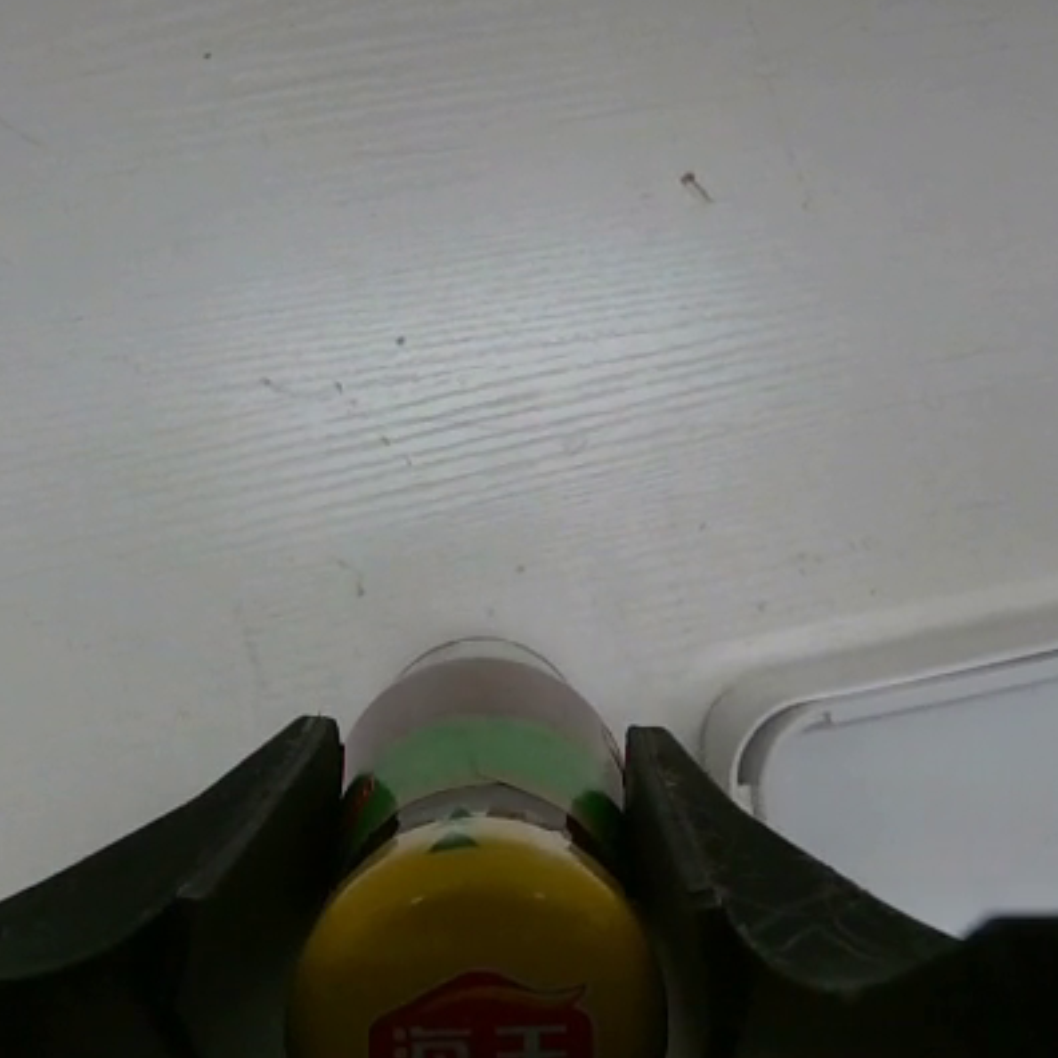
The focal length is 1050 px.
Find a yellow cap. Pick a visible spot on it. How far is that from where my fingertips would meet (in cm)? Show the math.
Where the fingertips would meet: pixel (482, 748), depth ~ 14.9 cm
Yellow cap: pixel (476, 995), depth ~ 8.8 cm
Ahead = object depth - fingertip depth = 8.8 - 14.9 = -6.1 cm
Right of the fingertips ~ 0.2 cm
Down from the fingertips ~ 1.4 cm
Distance = sqrt(ahead**2 + right**2 + down**2) = sqrt((-6.1)**2 + 0.2**2 + 1.4**2) = 6.3 cm
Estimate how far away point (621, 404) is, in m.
0.28
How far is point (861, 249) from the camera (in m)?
0.28
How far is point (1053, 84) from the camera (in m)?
0.28
